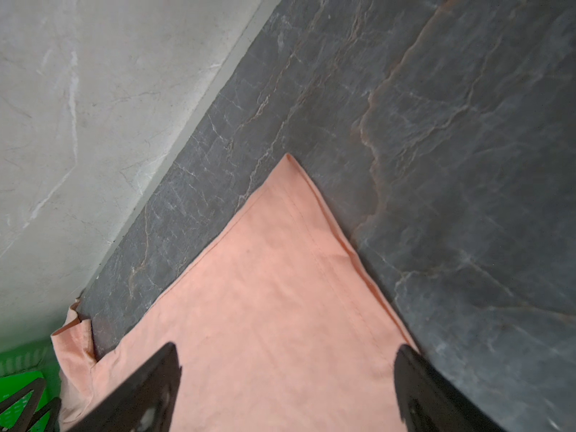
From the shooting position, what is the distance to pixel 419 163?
0.115 metres

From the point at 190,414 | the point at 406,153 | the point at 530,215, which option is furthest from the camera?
the point at 190,414

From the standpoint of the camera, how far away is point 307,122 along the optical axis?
14.9 cm

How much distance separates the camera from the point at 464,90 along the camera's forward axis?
0.344ft

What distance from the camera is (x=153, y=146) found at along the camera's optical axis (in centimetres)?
25.1

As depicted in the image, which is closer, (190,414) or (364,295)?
(364,295)

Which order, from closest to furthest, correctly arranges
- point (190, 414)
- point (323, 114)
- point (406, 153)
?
point (406, 153) → point (323, 114) → point (190, 414)

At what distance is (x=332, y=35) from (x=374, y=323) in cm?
15.2

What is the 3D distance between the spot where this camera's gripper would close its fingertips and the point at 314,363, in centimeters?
6.5

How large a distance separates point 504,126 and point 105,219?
0.379 meters

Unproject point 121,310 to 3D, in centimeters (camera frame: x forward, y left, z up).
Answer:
(29.5, 20.3, -10.8)

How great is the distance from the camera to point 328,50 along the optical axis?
14.1 cm

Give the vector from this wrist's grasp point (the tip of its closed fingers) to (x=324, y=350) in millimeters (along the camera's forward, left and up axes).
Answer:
(49, -22, -24)

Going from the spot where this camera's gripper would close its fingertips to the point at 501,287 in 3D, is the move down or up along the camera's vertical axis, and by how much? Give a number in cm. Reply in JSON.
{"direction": "up", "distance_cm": 2.3}

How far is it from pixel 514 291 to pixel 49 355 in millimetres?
727

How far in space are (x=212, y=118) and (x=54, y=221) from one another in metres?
0.224

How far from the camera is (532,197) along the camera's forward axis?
0.093 meters

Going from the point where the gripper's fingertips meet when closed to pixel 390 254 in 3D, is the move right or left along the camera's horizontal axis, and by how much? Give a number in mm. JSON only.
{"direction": "right", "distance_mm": 53}

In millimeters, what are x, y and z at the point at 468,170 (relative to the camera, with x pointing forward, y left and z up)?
(104, -78, 18)

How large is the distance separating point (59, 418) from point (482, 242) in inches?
25.89

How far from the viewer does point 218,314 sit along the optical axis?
196 mm

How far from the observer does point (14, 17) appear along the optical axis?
0.136 metres

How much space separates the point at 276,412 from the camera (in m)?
0.163

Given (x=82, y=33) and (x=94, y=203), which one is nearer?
(x=82, y=33)

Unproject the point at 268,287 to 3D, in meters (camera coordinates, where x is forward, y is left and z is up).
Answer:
(0.167, 0.014, -0.046)

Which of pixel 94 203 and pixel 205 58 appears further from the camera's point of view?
pixel 94 203

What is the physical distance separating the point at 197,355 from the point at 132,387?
6.42 inches
